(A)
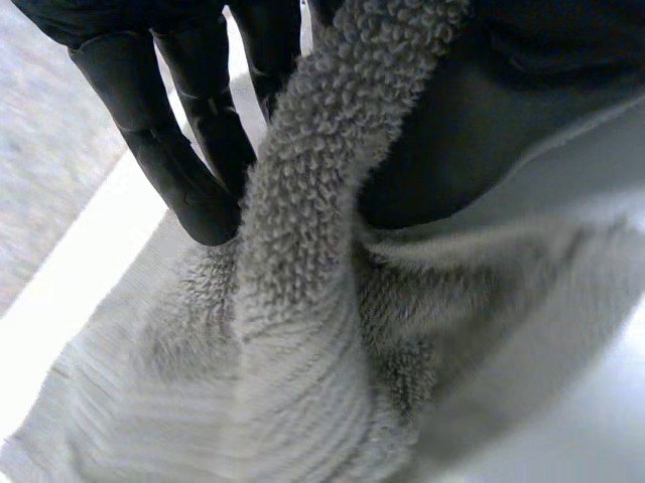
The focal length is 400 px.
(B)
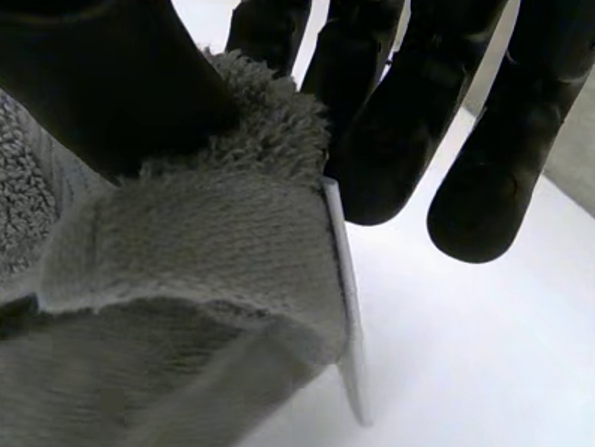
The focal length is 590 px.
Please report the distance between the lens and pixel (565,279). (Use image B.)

44.2 cm

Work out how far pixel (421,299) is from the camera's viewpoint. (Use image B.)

34.2 cm

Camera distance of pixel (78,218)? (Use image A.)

51.2 cm

